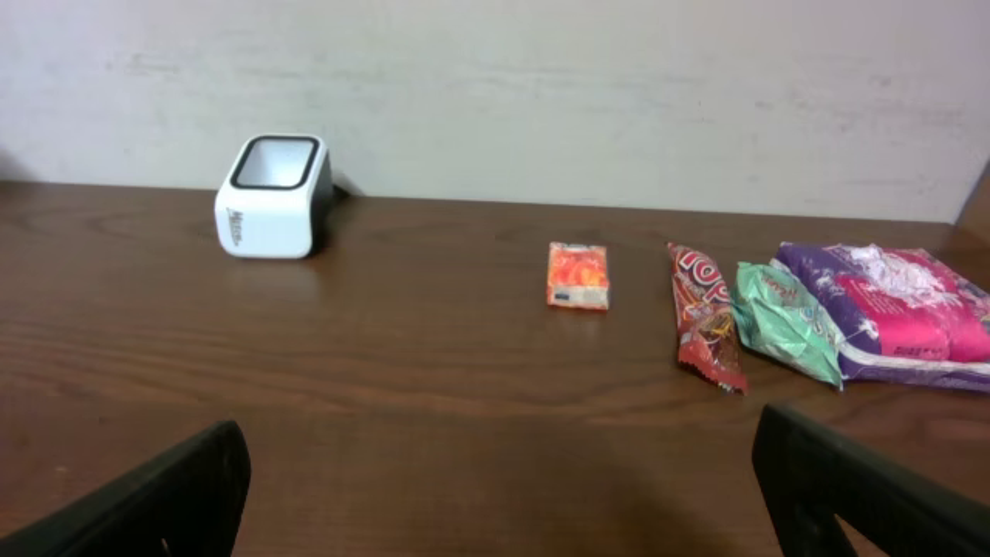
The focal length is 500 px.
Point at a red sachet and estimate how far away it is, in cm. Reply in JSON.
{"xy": [706, 325], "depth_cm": 37.5}
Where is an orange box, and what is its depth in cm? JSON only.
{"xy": [579, 268], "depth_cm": 43.4}
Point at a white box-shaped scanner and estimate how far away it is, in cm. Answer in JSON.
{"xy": [276, 191], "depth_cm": 45.5}
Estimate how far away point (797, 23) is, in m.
0.50
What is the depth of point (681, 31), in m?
0.51
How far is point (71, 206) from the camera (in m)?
0.56
